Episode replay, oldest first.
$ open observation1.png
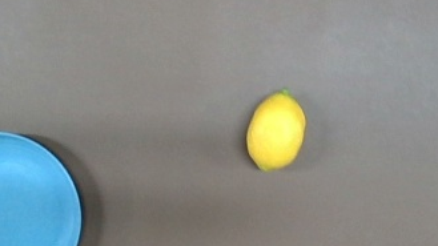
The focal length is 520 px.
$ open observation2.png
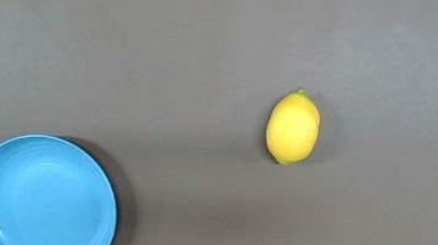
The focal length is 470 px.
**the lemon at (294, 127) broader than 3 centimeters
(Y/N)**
Y

